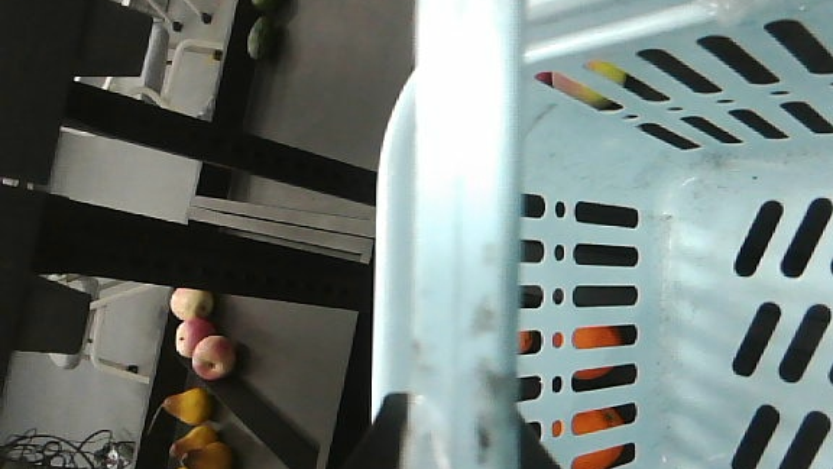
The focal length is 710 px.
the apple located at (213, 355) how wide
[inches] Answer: about 3.0 in
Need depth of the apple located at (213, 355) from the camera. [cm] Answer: about 134.2 cm
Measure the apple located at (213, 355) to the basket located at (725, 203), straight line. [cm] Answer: about 119.5 cm
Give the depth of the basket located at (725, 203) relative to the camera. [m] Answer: about 0.304 m
